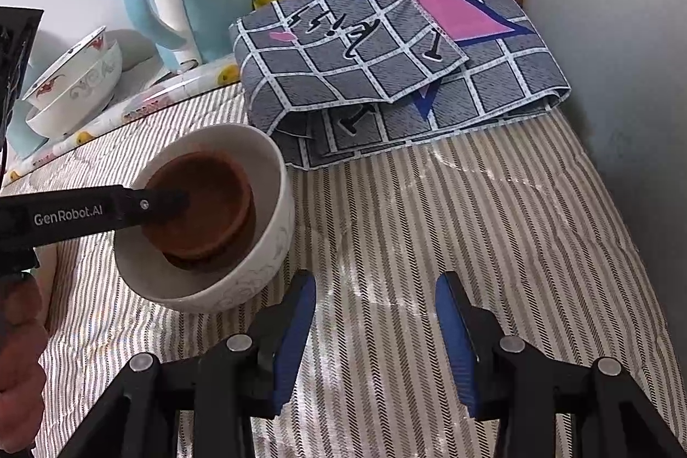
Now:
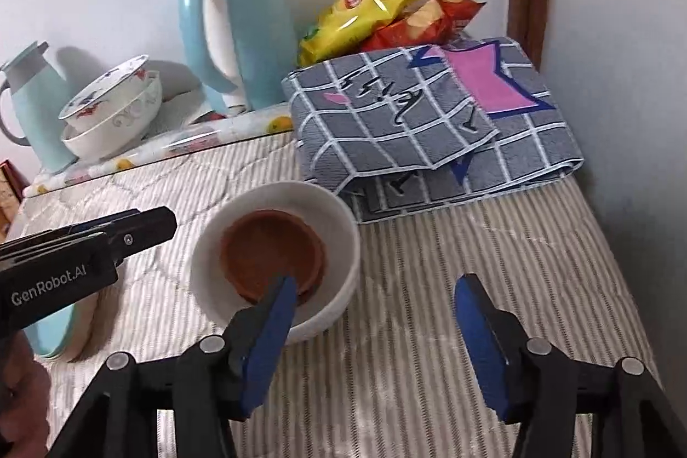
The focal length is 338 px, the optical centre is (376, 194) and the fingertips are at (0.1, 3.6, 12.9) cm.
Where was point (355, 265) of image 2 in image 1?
[286, 208]
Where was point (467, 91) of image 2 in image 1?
[430, 18]
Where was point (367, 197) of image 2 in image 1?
[316, 139]
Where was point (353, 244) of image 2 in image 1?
[282, 182]
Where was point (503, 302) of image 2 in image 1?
[478, 257]
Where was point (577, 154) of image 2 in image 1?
[563, 82]
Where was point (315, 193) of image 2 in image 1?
[246, 133]
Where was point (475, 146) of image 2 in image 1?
[439, 75]
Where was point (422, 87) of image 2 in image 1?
[378, 17]
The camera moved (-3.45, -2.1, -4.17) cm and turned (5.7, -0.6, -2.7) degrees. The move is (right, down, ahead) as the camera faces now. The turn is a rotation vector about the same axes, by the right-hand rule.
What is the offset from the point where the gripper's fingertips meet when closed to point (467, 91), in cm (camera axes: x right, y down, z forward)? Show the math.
In image 1: (430, 18)
Lens distortion: too large to triangulate
Estimated depth ≈ 31.3 cm
Right of the camera ≈ 9.0 cm
Down from the camera ≈ -10.1 cm
Offset = (right, down, depth) - fingertips = (9.0, -10.1, 31.3) - (0.1, 3.6, 12.9) = (8.9, -13.7, 18.4) cm
Between the fingers? no
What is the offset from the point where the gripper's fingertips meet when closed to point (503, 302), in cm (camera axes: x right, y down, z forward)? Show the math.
In image 1: (478, 257)
Lens distortion: too large to triangulate
Estimated depth ≈ 23.1 cm
Right of the camera ≈ 9.6 cm
Down from the camera ≈ 8.1 cm
Offset = (right, down, depth) - fingertips = (9.6, 8.1, 23.1) - (0.1, 3.6, 12.9) = (9.5, 4.5, 10.2) cm
Between the fingers? no
